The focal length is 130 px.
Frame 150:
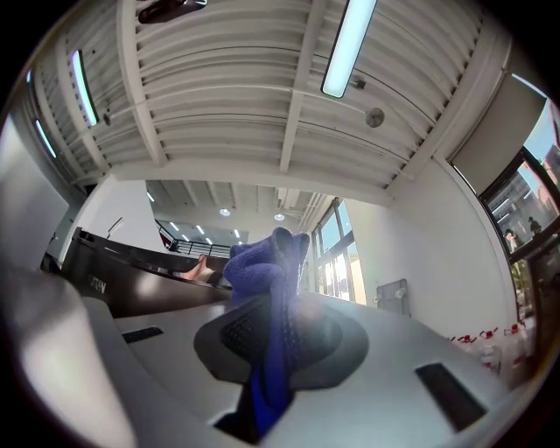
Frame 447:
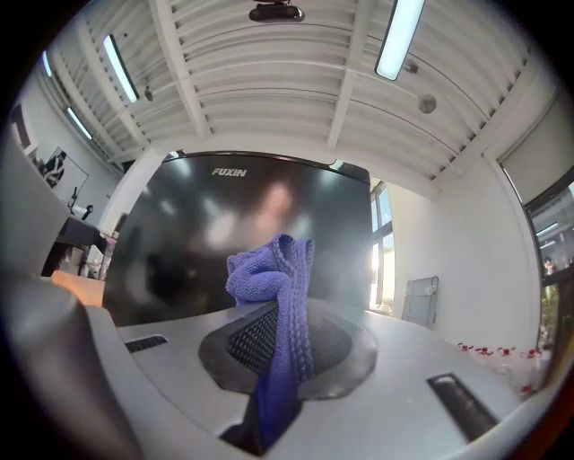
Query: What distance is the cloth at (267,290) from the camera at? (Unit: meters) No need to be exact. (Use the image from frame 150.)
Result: 0.1
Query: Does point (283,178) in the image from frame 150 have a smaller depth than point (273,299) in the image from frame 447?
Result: No.
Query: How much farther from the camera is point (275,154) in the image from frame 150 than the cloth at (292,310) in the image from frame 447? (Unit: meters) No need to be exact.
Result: 1.6
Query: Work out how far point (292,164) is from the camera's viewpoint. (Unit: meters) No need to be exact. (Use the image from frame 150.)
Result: 1.8
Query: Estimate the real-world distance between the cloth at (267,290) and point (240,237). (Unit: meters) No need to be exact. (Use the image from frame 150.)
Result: 6.2
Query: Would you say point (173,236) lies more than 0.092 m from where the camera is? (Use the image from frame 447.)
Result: Yes.
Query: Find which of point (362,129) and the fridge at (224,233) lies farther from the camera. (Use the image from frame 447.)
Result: point (362,129)
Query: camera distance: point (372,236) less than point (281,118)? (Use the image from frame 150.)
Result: No.
